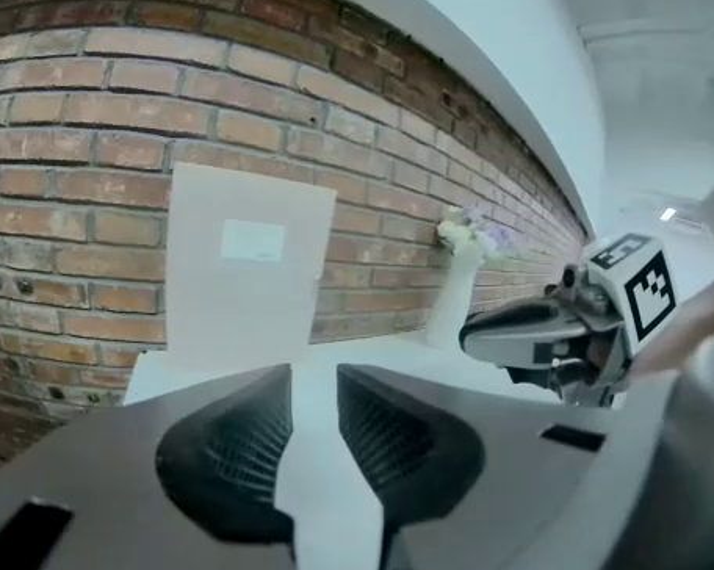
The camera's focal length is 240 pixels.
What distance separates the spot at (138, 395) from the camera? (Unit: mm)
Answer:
247 mm
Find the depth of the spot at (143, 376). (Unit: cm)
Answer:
28.0 cm
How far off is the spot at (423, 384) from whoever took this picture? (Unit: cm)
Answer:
9.1 cm
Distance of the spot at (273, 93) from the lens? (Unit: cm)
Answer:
29.6 cm
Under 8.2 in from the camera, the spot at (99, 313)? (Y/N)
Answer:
N
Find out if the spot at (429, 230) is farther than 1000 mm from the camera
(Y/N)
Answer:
N
